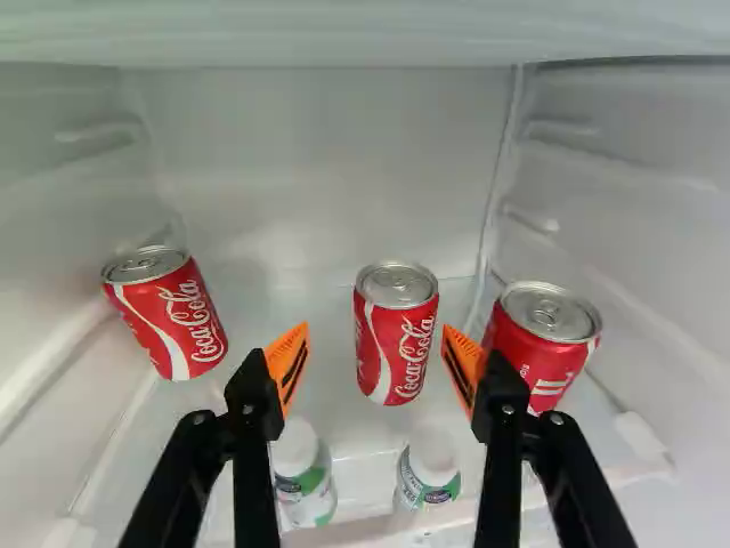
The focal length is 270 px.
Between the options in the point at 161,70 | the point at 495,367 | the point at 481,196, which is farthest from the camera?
the point at 481,196

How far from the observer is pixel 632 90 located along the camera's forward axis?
0.18 m

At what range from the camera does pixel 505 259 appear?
351 mm

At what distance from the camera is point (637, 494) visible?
0.20 meters

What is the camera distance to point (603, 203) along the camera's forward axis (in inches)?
8.54

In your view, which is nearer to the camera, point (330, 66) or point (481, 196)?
point (330, 66)

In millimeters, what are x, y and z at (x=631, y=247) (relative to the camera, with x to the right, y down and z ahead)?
(191, -28, 199)

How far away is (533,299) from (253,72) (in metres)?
0.29

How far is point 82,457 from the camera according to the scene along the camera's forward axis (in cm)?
17.0

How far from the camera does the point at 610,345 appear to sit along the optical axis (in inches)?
8.78

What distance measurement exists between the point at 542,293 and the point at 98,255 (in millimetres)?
315

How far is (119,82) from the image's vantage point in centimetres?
21.8

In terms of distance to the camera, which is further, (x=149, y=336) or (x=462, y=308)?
(x=462, y=308)

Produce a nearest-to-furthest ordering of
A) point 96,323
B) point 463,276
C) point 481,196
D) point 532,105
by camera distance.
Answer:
1. point 96,323
2. point 532,105
3. point 481,196
4. point 463,276

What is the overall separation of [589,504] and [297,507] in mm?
234

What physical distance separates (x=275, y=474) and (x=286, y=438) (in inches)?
1.07

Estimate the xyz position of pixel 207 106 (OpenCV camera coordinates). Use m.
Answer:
(-0.154, -0.163, 0.246)

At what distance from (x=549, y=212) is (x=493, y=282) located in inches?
5.00

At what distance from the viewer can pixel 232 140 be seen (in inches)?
10.40

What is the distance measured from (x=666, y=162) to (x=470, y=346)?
176mm

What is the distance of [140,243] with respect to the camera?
0.795ft

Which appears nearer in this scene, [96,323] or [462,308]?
[96,323]

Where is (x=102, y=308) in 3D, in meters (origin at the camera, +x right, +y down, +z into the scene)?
(-0.199, 0.017, 0.195)
